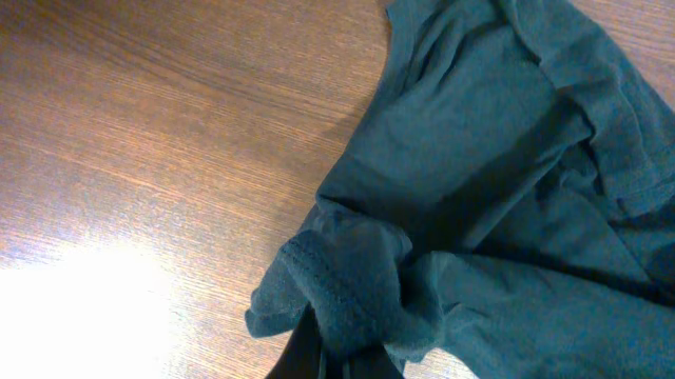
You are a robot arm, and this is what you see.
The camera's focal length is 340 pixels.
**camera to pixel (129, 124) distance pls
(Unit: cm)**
Roughly 32.2 centimeters

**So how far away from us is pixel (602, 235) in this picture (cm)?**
Roughly 30.8 centimeters

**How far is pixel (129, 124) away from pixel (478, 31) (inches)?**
Roughly 13.7 inches

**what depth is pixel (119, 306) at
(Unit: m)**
Roughly 0.303 meters

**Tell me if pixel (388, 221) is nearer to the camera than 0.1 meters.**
No

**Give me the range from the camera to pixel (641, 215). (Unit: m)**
Roughly 0.312 meters

